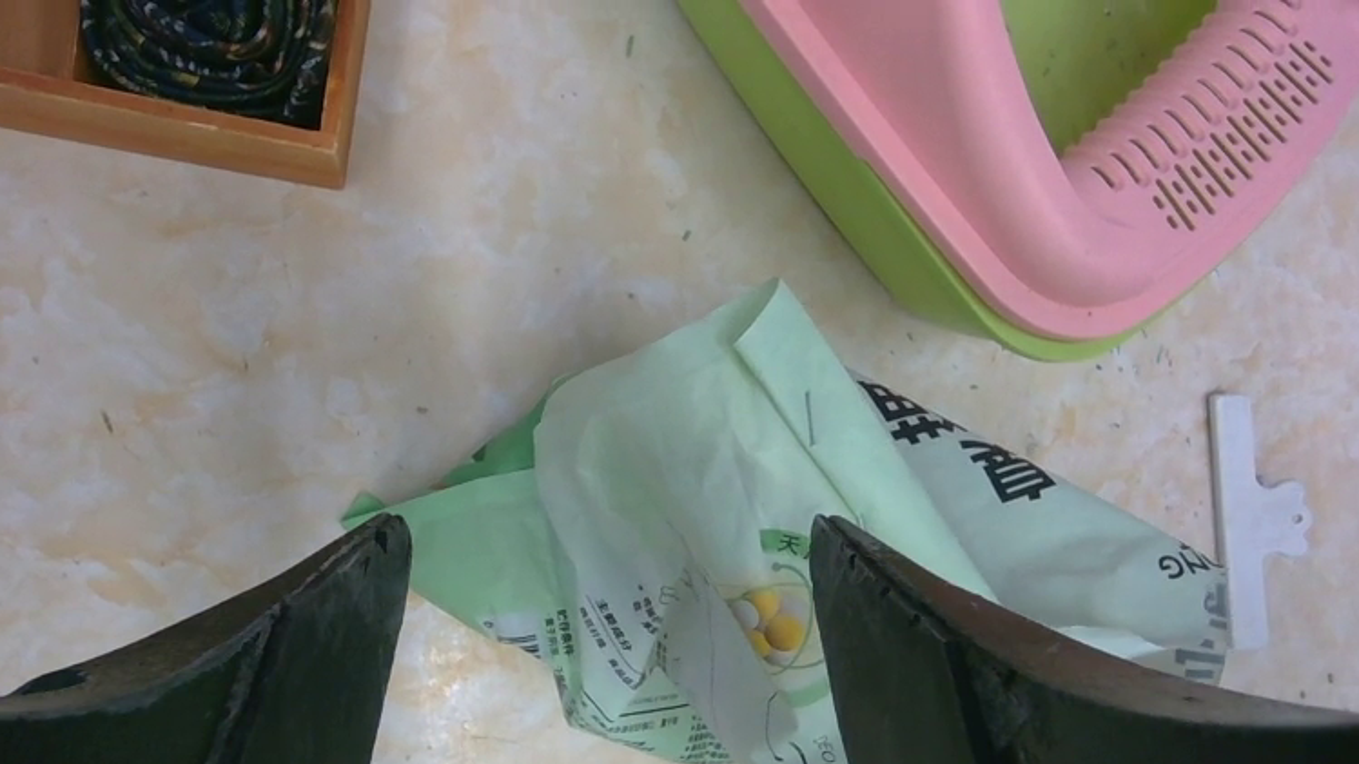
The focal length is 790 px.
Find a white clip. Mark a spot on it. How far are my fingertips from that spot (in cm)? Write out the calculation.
Where the fingertips would meet: pixel (607, 537), depth ≈ 14.9 cm
White clip: pixel (1251, 518), depth ≈ 44.9 cm
Ahead = object depth − fingertip depth = 44.9 − 14.9 = 30.0 cm
Right of the fingertips ≈ 37.2 cm
Down from the fingertips ≈ 2.9 cm
Distance = √(ahead² + right² + down²) = √(30.0² + 37.2² + 2.9²) = 47.9 cm
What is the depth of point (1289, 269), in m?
0.47
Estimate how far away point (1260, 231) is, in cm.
46.3
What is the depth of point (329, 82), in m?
0.28
